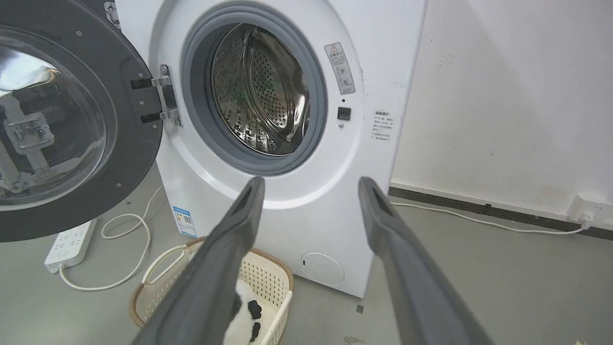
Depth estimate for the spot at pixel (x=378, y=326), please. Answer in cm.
55.3
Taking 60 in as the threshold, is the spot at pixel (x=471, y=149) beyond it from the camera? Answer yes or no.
no
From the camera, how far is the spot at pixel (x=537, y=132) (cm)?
72.7
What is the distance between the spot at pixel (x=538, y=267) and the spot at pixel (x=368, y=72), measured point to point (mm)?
838
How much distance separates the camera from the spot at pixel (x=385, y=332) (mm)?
540
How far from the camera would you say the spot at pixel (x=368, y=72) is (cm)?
34.7
